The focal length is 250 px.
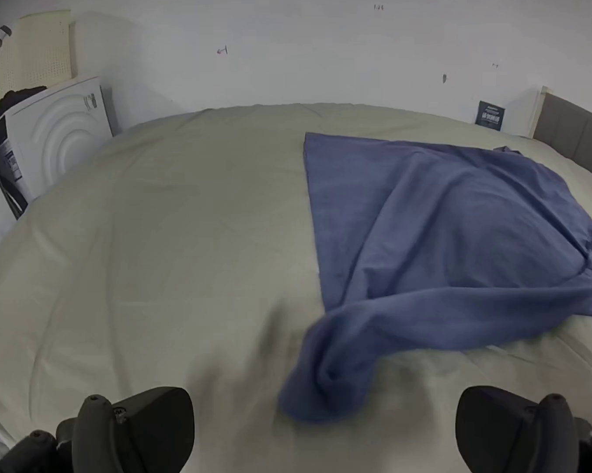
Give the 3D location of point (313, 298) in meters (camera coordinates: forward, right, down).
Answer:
(0.200, 0.014, 0.051)

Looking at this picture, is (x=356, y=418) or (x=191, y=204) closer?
(x=356, y=418)

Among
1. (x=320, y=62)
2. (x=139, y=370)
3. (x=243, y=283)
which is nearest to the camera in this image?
(x=139, y=370)

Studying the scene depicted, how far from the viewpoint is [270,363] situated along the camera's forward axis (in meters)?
0.160

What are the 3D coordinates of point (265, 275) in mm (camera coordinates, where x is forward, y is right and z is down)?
(221, -28, 35)

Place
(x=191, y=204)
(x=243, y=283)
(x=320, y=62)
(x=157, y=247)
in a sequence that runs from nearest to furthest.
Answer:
(x=243, y=283) < (x=157, y=247) < (x=191, y=204) < (x=320, y=62)

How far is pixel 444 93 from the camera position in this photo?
90.2 cm

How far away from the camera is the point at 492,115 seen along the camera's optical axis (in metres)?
0.906

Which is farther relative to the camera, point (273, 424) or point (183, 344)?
point (183, 344)

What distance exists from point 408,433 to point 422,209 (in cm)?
24.4

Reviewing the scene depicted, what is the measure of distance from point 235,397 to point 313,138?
0.458 meters

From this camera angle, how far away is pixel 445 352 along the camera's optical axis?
0.495 feet

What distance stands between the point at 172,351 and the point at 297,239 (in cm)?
15.9

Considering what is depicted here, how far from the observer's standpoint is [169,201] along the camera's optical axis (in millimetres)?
336

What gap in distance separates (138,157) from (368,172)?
0.547 m

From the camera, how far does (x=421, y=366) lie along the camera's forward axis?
0.145 m

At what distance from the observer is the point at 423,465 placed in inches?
3.61

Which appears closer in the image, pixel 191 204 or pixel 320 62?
pixel 191 204

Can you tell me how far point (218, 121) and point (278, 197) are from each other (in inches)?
21.67

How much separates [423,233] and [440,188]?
0.098 m

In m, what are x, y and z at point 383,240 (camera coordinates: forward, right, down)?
(0.244, 0.089, 0.003)

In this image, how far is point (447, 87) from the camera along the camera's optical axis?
88.0 cm

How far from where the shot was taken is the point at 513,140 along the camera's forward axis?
700 millimetres
